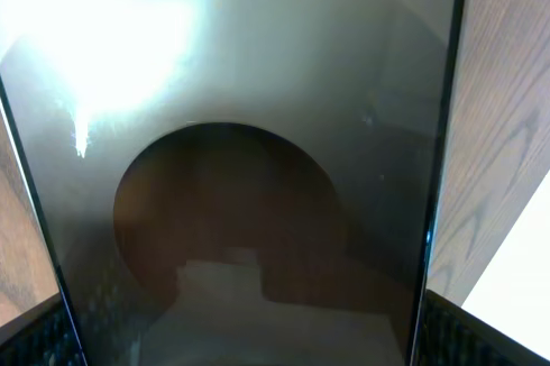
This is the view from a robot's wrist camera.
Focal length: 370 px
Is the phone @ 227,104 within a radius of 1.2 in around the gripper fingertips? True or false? false
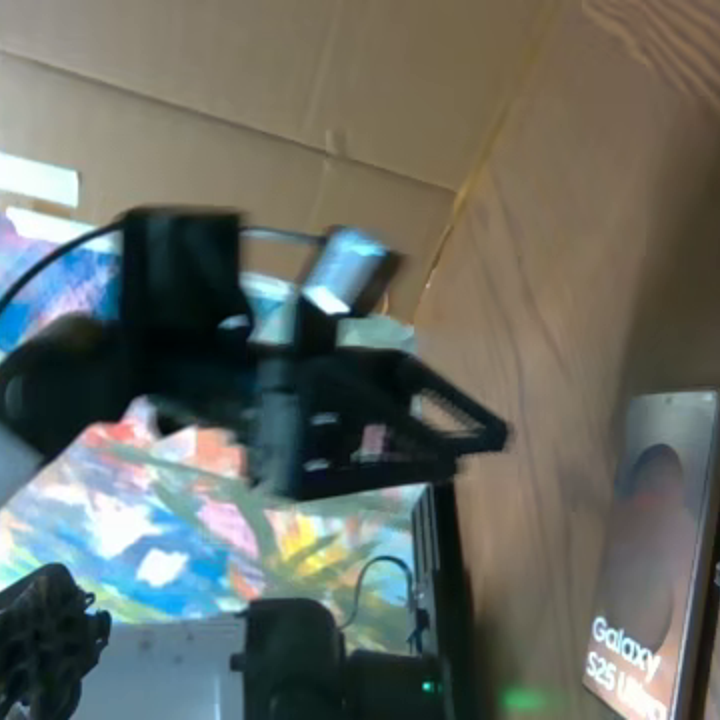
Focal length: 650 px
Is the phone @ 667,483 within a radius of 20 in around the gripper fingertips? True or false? true
